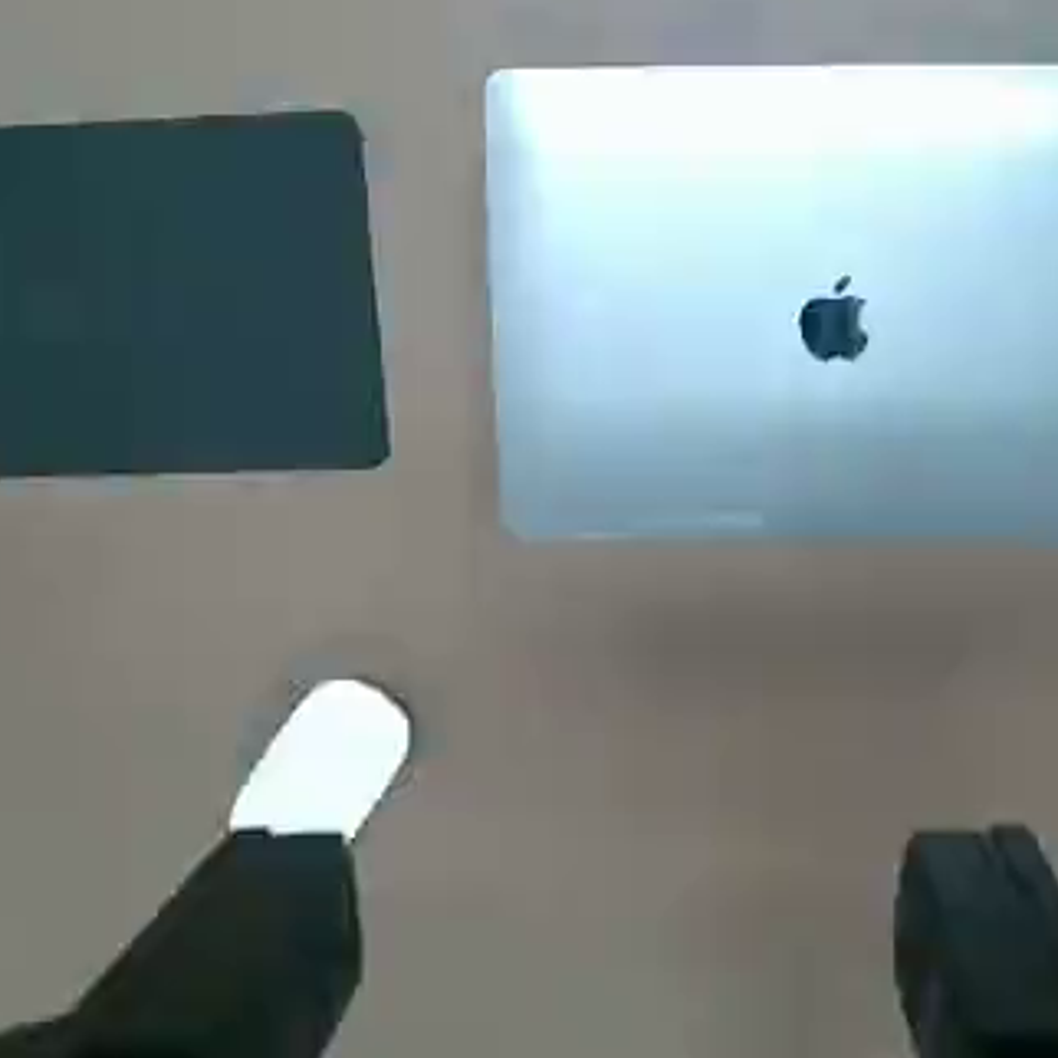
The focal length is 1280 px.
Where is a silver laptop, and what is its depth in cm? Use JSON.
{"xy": [809, 297], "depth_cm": 56.7}
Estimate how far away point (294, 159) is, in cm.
57.0
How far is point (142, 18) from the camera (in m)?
0.562
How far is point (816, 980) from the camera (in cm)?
64.3
